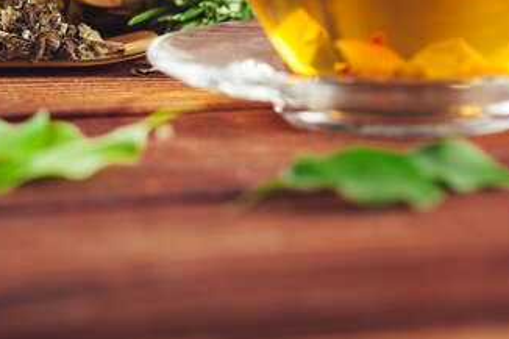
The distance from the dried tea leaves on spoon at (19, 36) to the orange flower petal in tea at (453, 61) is 5.1 in.
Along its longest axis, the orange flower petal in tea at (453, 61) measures 1.0 in.
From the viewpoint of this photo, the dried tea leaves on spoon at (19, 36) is 25.2 in away.
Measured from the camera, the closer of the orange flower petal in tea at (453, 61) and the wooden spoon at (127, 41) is the orange flower petal in tea.
